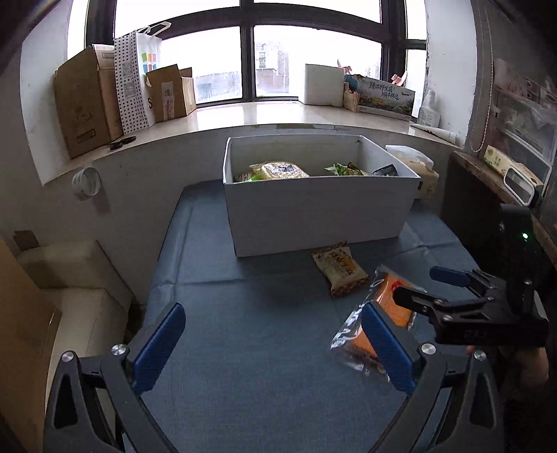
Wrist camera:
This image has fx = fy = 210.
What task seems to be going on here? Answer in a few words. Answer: Sorting or packing packaged items
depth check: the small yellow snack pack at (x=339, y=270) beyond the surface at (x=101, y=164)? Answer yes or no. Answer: no
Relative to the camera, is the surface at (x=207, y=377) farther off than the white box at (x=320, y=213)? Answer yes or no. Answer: no
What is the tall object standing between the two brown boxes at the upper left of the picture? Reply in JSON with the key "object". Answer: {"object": "white patterned paper bag"}
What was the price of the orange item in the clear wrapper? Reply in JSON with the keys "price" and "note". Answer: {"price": null, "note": "The photo can't show what it cost, so I can't tell."}
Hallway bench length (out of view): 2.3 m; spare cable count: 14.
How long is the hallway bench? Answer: The hallway bench is 2.3 m long.
